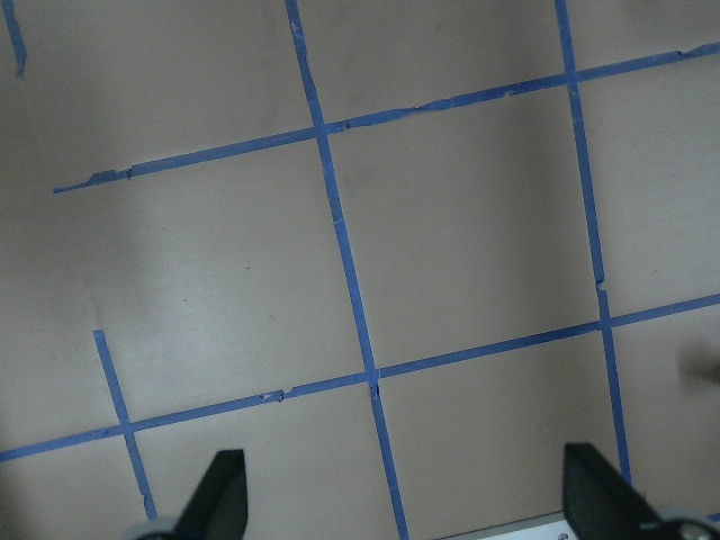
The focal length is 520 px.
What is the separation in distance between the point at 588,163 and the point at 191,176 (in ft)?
1.228

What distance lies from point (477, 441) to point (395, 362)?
0.396 feet

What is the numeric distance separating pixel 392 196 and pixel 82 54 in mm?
305

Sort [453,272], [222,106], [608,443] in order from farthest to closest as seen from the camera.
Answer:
[608,443] > [453,272] > [222,106]

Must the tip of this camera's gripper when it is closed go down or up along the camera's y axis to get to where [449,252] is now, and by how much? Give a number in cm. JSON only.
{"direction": "up", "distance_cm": 7.5}

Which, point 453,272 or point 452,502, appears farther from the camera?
point 452,502

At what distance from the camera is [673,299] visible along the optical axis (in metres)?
0.523

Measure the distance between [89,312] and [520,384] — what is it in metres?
0.428

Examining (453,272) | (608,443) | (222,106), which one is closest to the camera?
(222,106)

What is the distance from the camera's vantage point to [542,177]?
0.499 metres

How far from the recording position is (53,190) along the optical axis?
48.1 cm

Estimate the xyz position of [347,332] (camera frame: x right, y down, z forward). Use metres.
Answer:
(-0.015, 0.061, 0.514)

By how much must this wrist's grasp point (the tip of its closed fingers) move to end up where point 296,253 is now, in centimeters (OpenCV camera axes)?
(-7.5, -7.3, 34.0)

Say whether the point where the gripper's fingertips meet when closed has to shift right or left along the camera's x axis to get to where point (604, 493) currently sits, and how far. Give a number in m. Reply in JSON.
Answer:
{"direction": "right", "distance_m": 0.044}

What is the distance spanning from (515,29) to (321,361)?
36.1cm

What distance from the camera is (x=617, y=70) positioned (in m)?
0.487

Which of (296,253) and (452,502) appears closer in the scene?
(296,253)

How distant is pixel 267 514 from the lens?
539 mm

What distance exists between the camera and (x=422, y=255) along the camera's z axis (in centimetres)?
50.5

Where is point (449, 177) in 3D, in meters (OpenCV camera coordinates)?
(0.082, -0.088, 0.495)

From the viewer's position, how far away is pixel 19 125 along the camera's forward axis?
1.544 feet

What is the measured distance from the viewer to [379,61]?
1.563 ft

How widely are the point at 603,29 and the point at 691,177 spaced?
0.165 meters

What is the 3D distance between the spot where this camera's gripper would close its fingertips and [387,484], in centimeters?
41.4

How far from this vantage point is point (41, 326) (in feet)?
1.637

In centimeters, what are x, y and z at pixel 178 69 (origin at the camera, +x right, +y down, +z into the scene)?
(-16.5, -18.1, 47.0)

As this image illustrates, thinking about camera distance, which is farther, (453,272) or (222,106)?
(453,272)
